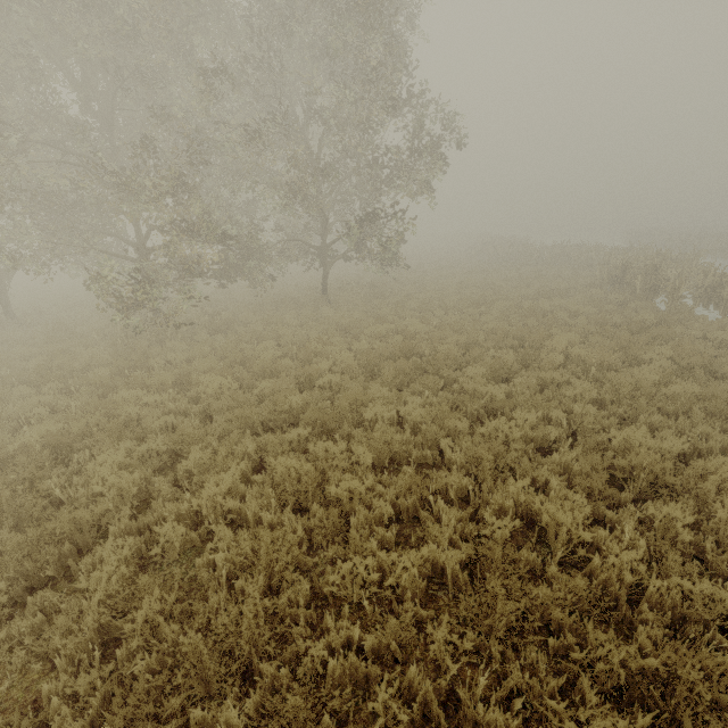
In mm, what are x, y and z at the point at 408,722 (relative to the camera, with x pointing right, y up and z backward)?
(358, -2863, -2904)

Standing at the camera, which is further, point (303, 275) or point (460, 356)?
point (303, 275)

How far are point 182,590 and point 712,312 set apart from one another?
19.8 m

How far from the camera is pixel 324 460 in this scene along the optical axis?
18.7 ft

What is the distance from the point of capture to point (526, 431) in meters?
6.27

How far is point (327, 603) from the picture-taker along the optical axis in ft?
12.9

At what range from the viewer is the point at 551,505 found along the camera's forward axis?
414cm

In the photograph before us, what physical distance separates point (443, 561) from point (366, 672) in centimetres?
138

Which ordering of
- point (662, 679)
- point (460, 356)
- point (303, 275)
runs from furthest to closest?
point (303, 275) > point (460, 356) > point (662, 679)

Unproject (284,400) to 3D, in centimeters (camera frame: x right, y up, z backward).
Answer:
(-156, -73, -718)

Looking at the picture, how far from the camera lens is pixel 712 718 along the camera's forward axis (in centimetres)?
255

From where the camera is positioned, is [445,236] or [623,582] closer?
[623,582]

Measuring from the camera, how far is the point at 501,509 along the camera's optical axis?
15.8 feet

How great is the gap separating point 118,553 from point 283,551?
2.01m

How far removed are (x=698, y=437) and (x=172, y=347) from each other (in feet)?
42.2

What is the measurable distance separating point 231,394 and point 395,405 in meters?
3.51

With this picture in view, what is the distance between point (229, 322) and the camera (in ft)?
45.5

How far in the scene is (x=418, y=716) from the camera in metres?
2.90

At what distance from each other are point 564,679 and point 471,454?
114 inches

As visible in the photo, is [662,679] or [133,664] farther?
[133,664]

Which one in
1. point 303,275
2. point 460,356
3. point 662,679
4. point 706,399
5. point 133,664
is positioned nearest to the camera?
point 662,679

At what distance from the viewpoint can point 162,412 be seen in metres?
7.63

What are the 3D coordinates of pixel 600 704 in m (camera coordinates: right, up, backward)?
(1.83, -2.64, -2.82)
